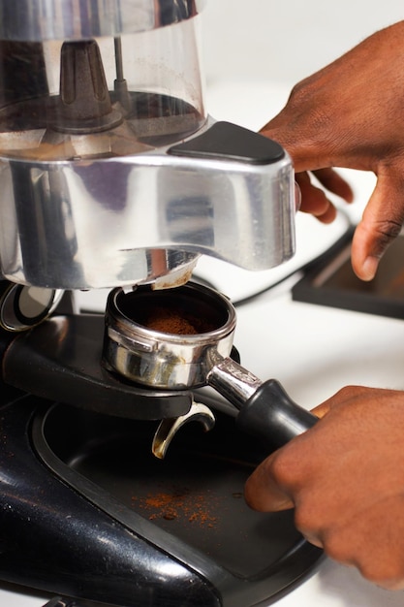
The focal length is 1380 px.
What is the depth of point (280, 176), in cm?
65.5
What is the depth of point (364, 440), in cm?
69.3
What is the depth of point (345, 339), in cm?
98.1
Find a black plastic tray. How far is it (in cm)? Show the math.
Position in the image: (183, 496)
Edge pixels: (47, 415), (309, 570)
Size in the image = sqrt((309 - 47)**2 + (570 - 415)**2) = 304 px
Real size ~ 17.0 cm
Distance = focal length * real size / size in the image = 1380 * 17.0 / 304 = 77.2 cm
